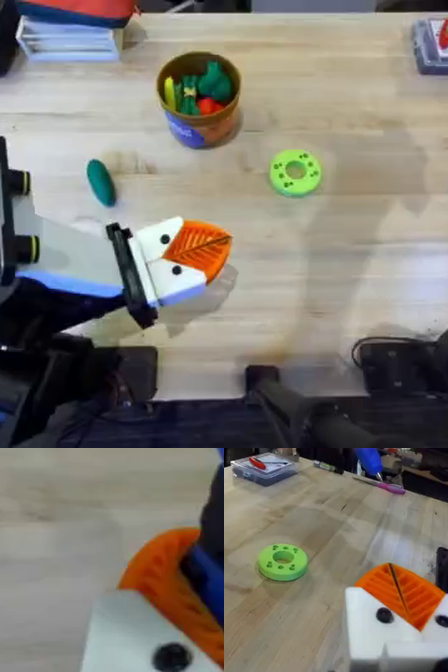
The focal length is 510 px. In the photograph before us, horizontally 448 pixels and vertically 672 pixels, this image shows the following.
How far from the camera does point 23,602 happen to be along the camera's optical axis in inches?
16.60

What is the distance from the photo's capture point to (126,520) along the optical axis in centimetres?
42.2

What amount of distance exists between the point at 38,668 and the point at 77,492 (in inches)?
5.44

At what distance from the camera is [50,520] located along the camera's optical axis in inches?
16.84

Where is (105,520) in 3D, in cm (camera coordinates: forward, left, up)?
(42.4, 0.4, 3.2)

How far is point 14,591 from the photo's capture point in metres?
0.423

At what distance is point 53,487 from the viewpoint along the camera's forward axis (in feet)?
1.414

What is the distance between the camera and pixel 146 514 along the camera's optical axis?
0.422 metres

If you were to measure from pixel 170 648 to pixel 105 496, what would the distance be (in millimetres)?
313

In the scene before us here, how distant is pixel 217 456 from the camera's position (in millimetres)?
422

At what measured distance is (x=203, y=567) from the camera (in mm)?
153

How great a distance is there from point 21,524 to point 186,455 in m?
0.141

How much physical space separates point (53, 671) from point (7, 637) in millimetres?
43

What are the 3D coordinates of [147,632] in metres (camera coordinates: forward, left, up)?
(0.128, -0.009, -0.018)

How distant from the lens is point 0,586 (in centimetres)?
42.5

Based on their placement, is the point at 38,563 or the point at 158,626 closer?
the point at 158,626

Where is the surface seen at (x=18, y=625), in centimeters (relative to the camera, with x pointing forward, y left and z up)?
(42.0, 6.7, -4.8)

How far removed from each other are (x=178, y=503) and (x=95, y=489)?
0.219 ft

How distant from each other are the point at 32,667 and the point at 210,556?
0.946ft
